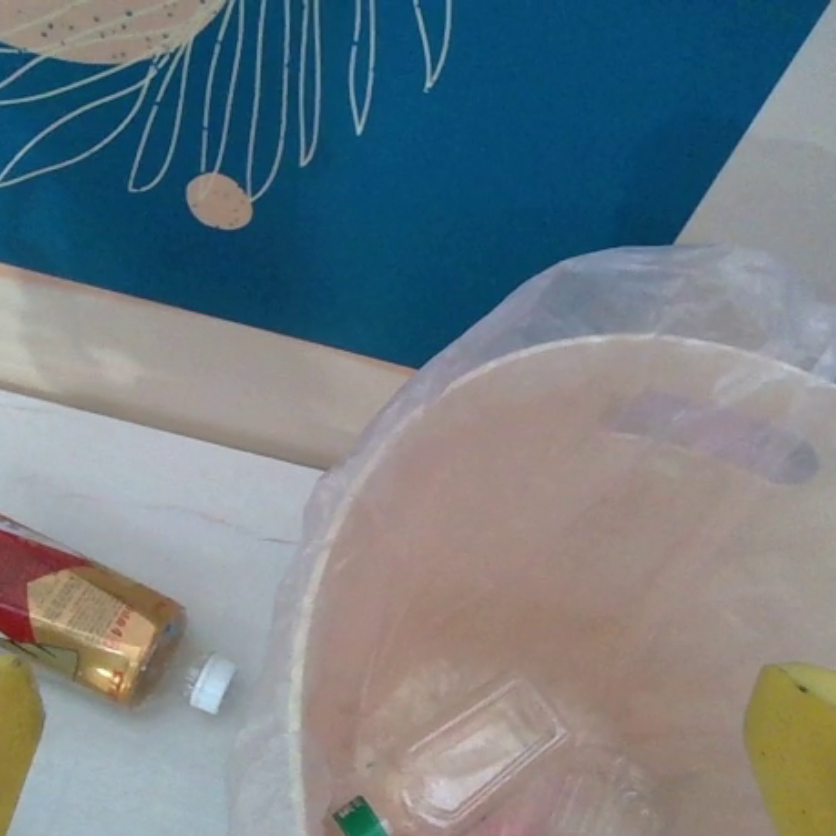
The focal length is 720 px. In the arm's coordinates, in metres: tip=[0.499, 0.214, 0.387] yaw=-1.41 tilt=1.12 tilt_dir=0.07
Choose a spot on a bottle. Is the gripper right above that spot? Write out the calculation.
Bottle: at (428, 791)
Where the gripper would land: (323, 797)
Error right in the image ≈ 0.093 m
Error up in the image ≈ 0.055 m
Image right, in the arm's axes = (cos(yaw), sin(yaw)) = (cos(-1.41), sin(-1.41)) = (0.160, -0.987)
Image up, in the arm's axes = (-sin(yaw), cos(yaw)) = (0.987, 0.160)
Move = error right × image right + error up × image up = 0.093 × (0.160, -0.987) + 0.055 × (0.987, 0.160) = (0.069, -0.083) m
Target = tip + move = (0.499, 0.214) + (0.069, -0.083) = (0.568, 0.131) m
Length of the move = √(0.069² + (-0.083)²) = 0.108 m
Lined up (within 0.02 m)? 0.108 ≥ 0.02, so no
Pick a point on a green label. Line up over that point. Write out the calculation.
Green label: at (359, 824)
Where the gripper would land: (323, 797)
Error right in the image ≈ 0.046 m
Error up in the image ≈ 0.030 m (measured in the arm's xy plane; from this camera angle, the point appears below the landing spot)
Image right, in the arm's axes = (cos(yaw), sin(yaw)) = (cos(-1.41), sin(-1.41)) = (0.160, -0.987)
Image up, in the arm's axes = (-sin(yaw), cos(yaw)) = (0.987, 0.160)
Move = error right × image right + error up × image up = 0.046 × (0.160, -0.987) + 0.030 × (0.987, 0.160) = (0.037, -0.041) m
Target = tip + move = (0.499, 0.214) + (0.037, -0.041) = (0.536, 0.173) m
Length of the move = √(0.037² + (-0.041)²) = 0.055 m
Lined up to begin with (within 0.02 m)? 0.055 ≥ 0.02, so no
